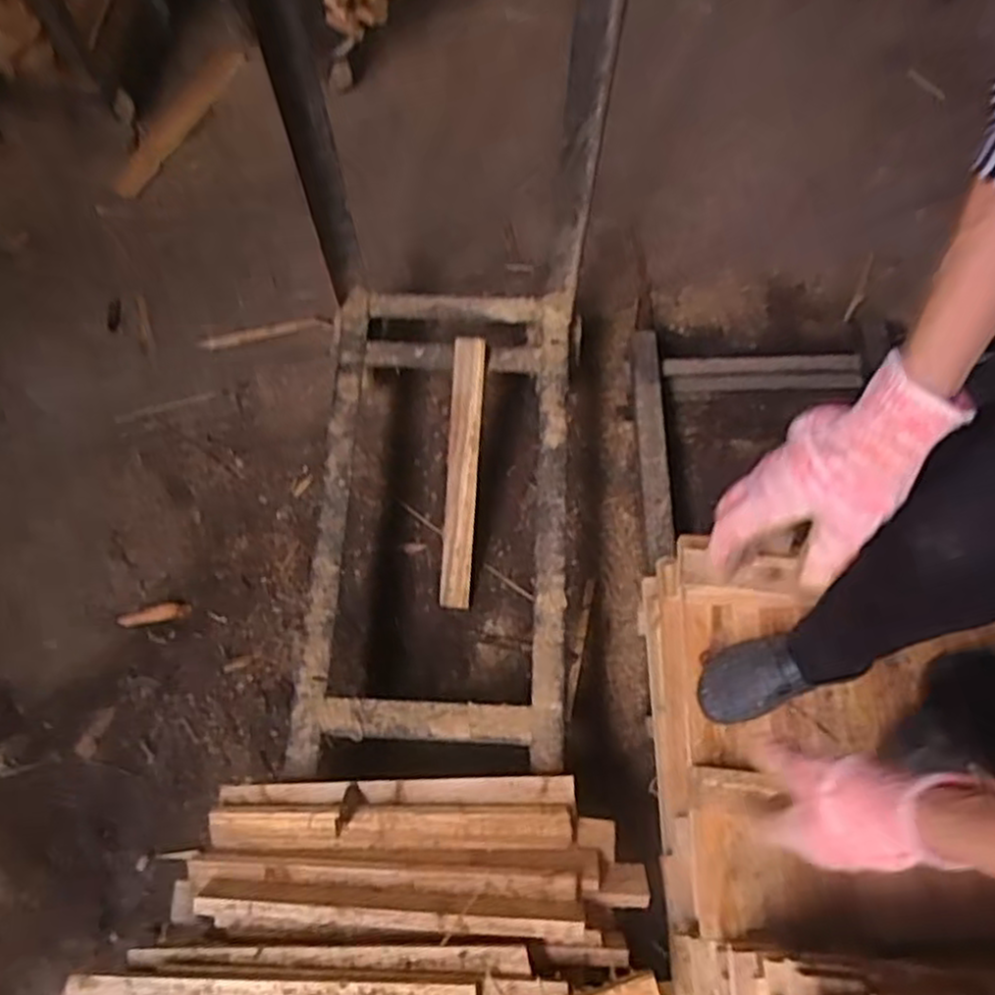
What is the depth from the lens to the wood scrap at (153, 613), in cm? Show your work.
Opposite edges: (116, 623), (190, 607)
Real span parallel to the image plane ≈ 13.9 cm
Span in the image = √((190 - 116)² + (623 - 607)²) = 76 px
Focal length ≈ 760 px
Depth = focal length × real span / span in the image = 760 × 13.9 / 76 = 139.0 cm
